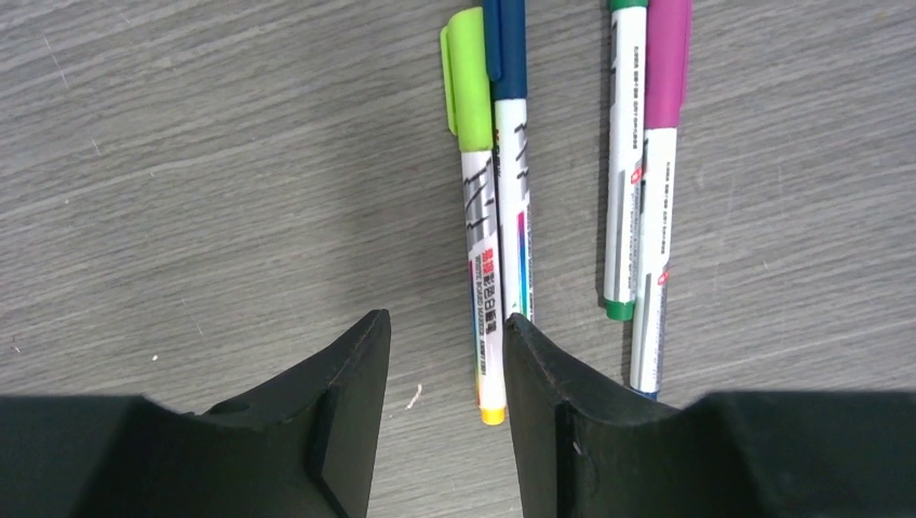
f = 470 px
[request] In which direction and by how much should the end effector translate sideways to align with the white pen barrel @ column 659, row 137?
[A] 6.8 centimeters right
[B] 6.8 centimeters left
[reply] [A]
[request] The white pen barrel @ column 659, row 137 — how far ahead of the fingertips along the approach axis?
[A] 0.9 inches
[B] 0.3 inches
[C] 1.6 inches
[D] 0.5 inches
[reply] [C]
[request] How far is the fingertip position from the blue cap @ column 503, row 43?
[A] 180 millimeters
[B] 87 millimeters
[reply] [B]
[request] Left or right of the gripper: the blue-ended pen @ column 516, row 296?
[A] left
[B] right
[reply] [B]
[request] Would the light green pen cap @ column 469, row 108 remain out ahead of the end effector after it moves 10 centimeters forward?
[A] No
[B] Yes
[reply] [A]
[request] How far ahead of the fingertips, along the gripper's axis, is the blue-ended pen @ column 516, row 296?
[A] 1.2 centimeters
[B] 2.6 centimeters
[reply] [A]
